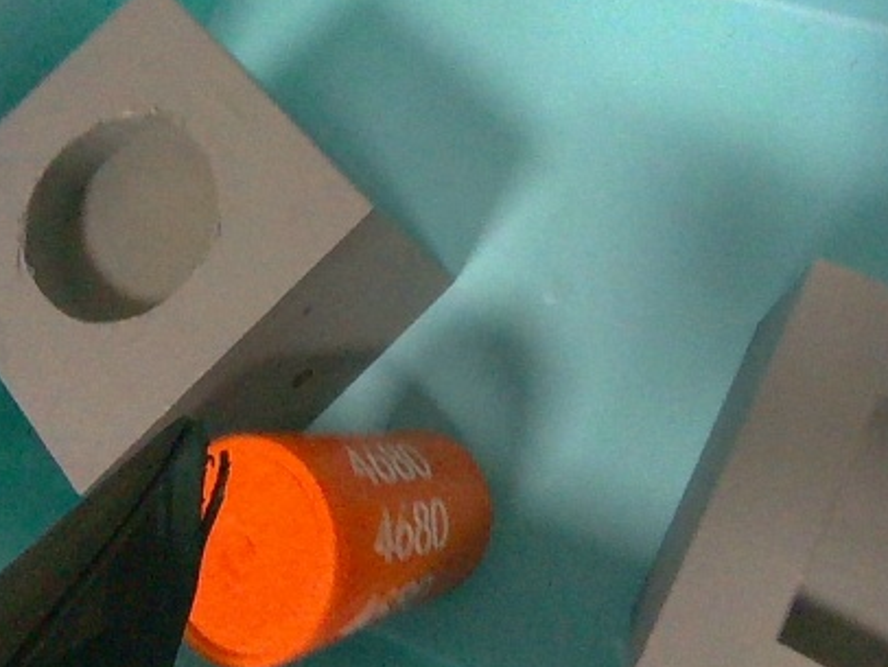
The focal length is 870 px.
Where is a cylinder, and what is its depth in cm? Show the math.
Pixel: (340, 530)
Edges: (335, 435), (340, 636)
Size in the image = √((340 − 335)² + (636 − 435)²) = 201 px
Real size ≈ 4.0 cm
Depth = focal length × real size ÷ size in the image = 870 × 4.0 ÷ 201 = 17.3 cm
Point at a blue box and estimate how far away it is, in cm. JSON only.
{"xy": [670, 1], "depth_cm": 28.1}
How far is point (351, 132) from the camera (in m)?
0.29
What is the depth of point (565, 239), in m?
0.27
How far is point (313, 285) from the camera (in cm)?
19.8
